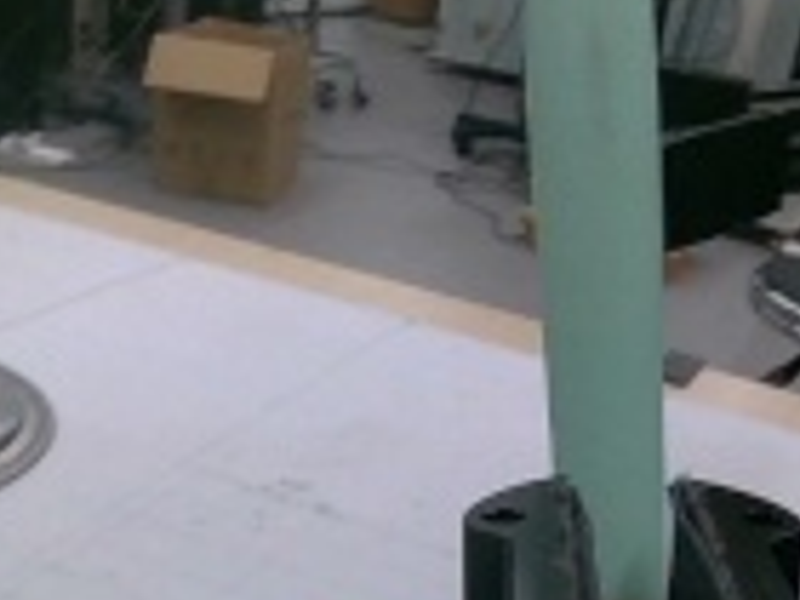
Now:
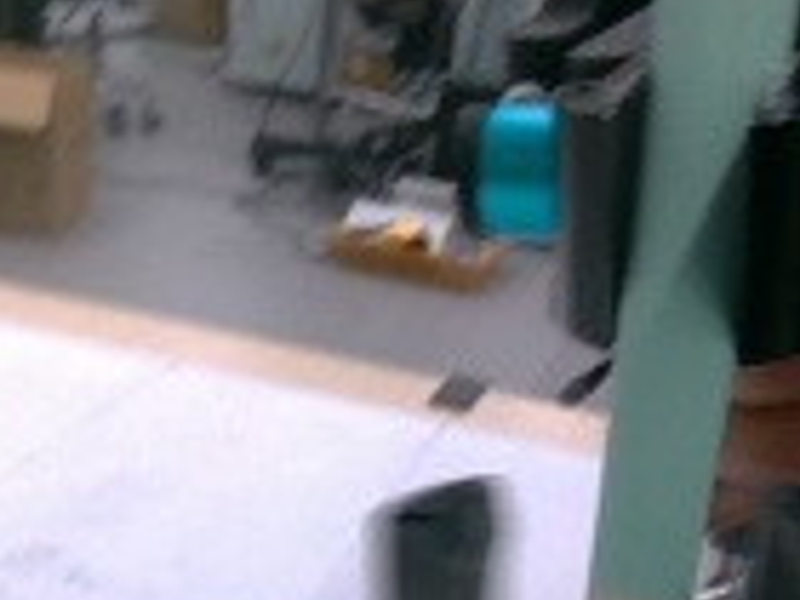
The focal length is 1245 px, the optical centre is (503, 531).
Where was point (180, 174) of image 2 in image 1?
[385, 151]
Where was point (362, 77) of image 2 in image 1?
hidden
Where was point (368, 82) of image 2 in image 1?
hidden
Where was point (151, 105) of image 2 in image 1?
[361, 83]
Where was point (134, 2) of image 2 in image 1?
out of view
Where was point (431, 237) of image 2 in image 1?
hidden
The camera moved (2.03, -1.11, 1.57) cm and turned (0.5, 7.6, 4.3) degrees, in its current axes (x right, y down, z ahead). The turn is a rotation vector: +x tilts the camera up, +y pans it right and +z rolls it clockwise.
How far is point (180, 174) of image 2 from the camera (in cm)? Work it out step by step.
In image 1: (385, 151)
Lens distortion: small
Corrected for the turn = (385, 151) rotated by (-0.5, -7.6, -4.3) degrees = (187, 171)
Shift in x = 187 - 180 = 7 px, too small to triangulate
Estimated depth ~ 361.4 cm
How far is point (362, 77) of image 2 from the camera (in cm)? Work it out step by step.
In image 1: hidden, so can't triangulate
Estimated depth ~ 384.5 cm
